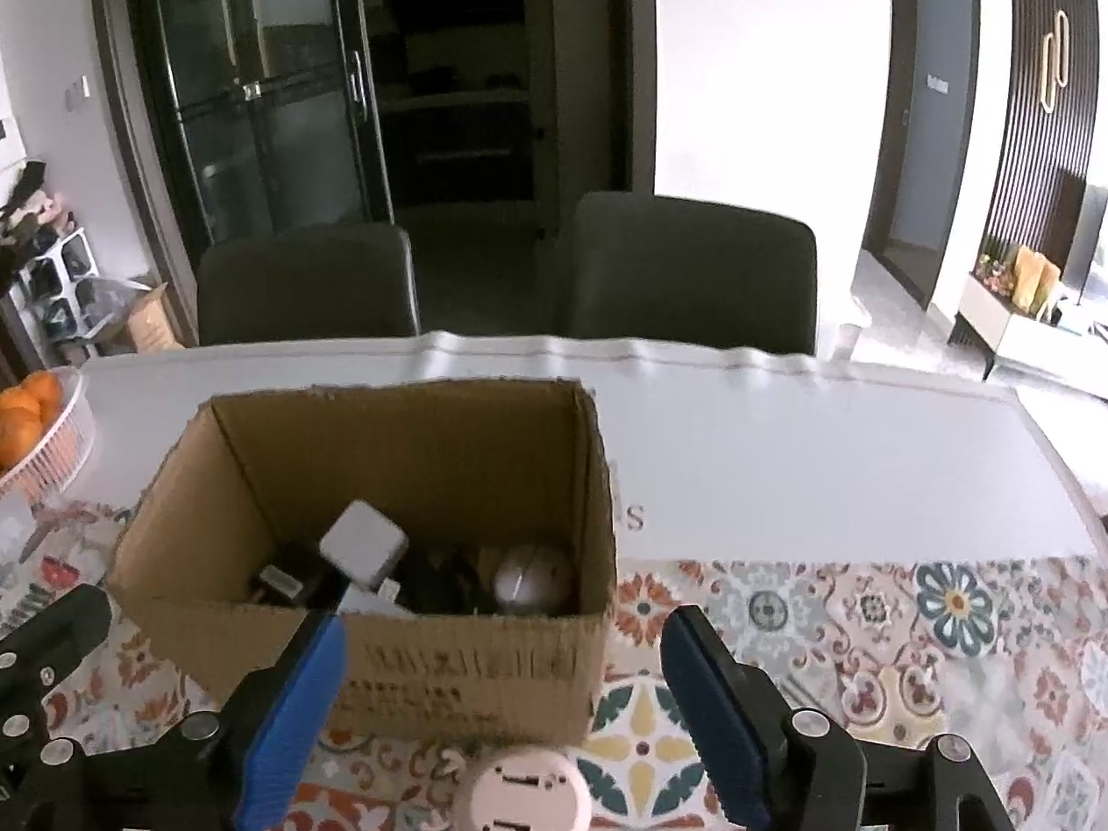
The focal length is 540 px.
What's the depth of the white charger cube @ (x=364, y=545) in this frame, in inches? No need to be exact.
13 inches.
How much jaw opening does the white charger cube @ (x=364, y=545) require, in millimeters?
47 millimeters.
